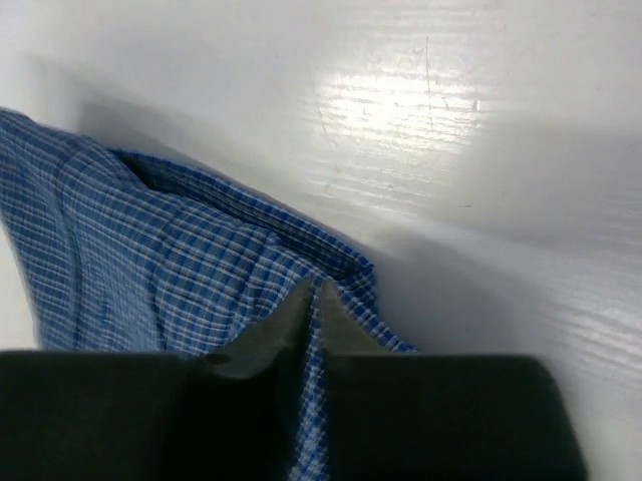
### I want to know how far the point at (285, 293) is from the point at (336, 78).
(1) 15 centimetres
(2) 6 centimetres
(3) 4 centimetres
(4) 10 centimetres
(4) 10 centimetres

### What's the z-distance of the point at (336, 78) from the camera?
(1) 17 centimetres
(2) 35 centimetres
(1) 17 centimetres

### Between the point at (487, 301) and the point at (142, 301), which is further from where the shot was taken?
(1) the point at (487, 301)
(2) the point at (142, 301)
(2) the point at (142, 301)

